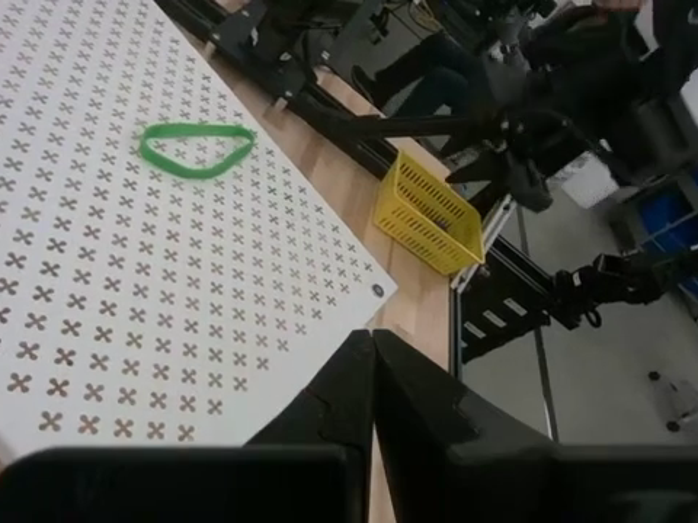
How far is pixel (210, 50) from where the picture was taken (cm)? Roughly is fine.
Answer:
about 56 cm
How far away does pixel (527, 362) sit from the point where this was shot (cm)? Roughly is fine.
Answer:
about 237 cm
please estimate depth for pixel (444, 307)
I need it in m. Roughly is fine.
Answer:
about 0.59 m
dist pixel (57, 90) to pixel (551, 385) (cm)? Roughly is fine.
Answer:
about 256 cm
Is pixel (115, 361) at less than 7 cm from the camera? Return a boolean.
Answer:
false
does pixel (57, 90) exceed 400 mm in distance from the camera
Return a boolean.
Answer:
false
